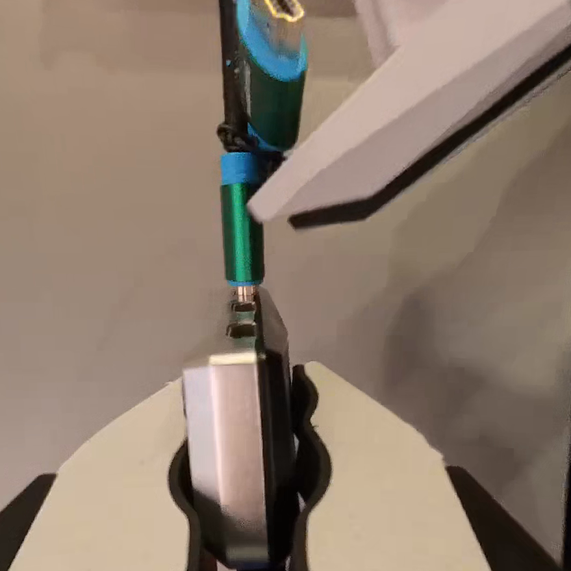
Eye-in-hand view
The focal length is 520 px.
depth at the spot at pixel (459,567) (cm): 6.8
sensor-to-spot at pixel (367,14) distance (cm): 17.0
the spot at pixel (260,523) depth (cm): 7.8
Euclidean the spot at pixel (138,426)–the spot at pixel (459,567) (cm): 6.2
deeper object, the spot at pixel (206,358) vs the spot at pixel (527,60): spot at pixel (527,60)
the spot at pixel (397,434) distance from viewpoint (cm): 9.8
